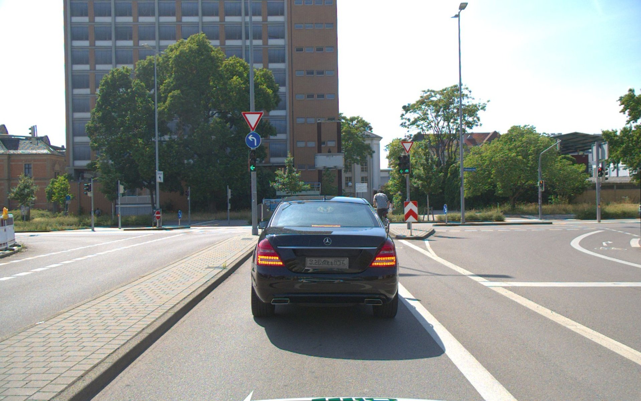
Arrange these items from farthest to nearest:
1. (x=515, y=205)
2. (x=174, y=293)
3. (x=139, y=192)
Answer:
(x=139, y=192), (x=515, y=205), (x=174, y=293)

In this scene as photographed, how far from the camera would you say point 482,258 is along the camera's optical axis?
1406 cm

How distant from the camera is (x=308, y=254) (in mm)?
5955

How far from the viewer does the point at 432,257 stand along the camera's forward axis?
14154 millimetres

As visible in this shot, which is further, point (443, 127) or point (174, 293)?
point (443, 127)

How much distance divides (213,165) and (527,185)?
32.7 meters

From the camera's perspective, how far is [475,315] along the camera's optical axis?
709 centimetres

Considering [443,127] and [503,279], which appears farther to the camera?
[443,127]

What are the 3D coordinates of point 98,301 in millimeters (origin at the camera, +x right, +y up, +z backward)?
(-3118, -1366, -7386)

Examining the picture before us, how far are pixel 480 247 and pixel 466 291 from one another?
823cm

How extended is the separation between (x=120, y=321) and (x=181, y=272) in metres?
3.94

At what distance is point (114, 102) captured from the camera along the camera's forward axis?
58.1 metres

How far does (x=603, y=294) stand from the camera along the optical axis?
8777 mm

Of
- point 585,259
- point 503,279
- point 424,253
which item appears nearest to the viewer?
point 503,279

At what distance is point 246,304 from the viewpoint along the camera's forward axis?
25.1 feet

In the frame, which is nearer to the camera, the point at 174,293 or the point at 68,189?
the point at 174,293

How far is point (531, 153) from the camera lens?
161ft

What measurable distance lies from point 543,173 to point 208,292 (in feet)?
152

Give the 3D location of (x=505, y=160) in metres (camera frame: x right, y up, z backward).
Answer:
(16.48, 3.17, -49.44)

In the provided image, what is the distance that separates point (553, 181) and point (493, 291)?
178 feet

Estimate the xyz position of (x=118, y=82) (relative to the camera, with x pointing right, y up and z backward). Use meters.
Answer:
(-22.08, 11.65, -57.44)

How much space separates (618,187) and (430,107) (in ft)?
80.3

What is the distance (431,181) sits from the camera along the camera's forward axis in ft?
150
